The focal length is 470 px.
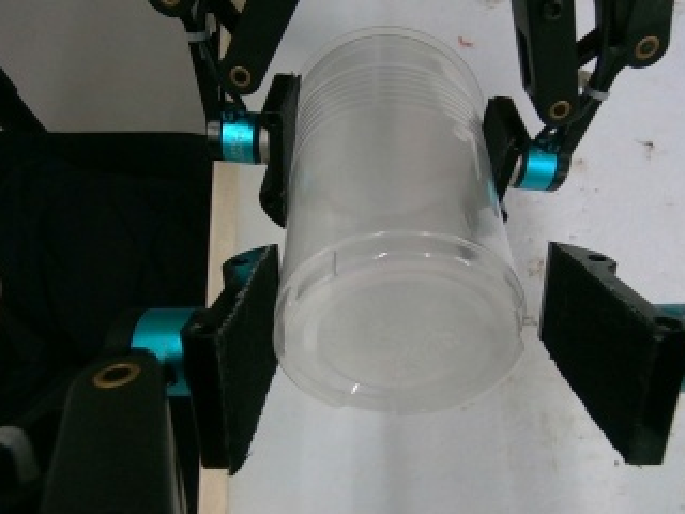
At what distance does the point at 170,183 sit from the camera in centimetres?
43.7

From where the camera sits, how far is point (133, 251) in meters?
0.398

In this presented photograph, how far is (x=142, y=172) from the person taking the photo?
1.590 feet

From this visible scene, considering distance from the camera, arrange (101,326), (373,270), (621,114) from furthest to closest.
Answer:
(101,326)
(621,114)
(373,270)

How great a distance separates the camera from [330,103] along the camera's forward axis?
0.126 metres

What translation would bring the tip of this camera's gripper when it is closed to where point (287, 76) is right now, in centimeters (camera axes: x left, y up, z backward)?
(2.9, 5.8, -2.1)

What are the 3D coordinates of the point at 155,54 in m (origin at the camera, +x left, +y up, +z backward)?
(0.415, 0.450, -1.048)

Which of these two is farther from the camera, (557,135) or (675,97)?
(675,97)

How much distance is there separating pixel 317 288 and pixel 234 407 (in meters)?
0.023

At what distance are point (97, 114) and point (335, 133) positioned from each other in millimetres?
1064

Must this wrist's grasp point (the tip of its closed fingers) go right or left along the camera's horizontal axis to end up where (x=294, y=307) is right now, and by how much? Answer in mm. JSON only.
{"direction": "left", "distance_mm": 22}

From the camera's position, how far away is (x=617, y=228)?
0.271m

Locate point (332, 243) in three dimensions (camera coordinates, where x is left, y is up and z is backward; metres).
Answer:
(0.002, 0.002, -0.079)

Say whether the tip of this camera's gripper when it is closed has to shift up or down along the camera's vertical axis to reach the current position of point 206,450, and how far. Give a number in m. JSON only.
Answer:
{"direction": "down", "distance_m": 0.025}

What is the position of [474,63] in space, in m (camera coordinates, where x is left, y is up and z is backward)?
(-0.087, 0.128, -0.303)

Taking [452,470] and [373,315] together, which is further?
[452,470]

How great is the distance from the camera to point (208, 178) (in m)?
0.474

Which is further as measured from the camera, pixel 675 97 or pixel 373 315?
pixel 675 97

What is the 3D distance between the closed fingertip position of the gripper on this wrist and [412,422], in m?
0.152

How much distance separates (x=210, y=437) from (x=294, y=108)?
0.313 ft

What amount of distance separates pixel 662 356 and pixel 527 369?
19.4 centimetres

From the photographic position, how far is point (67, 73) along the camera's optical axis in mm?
1033

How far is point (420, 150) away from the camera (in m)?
0.113

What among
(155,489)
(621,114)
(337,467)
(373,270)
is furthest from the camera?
(621,114)

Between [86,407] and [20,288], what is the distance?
39.2 centimetres

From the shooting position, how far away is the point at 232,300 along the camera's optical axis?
0.262ft
